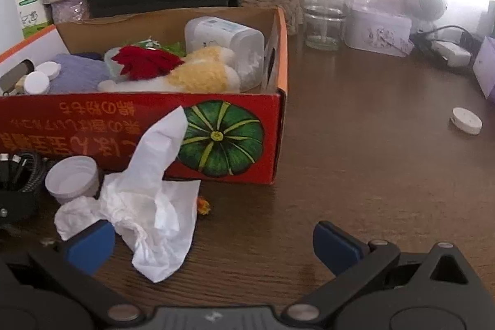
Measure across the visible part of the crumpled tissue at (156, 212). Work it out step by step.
True span ≈ 5.8 cm
Edge pixels: (121, 172), (189, 249)
Span in the image = √((189 − 121)² + (249 − 172)²) = 103 px
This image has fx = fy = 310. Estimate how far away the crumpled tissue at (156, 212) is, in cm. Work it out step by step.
Depth = focal length × true span / span in the image = 310 × 5.8 / 103 = 17.5 cm
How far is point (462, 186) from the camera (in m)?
0.188
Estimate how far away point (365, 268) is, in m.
0.070
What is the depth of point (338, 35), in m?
0.402
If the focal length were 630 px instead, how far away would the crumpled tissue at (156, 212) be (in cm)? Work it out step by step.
Depth = focal length × true span / span in the image = 630 × 5.8 / 103 = 35.5 cm
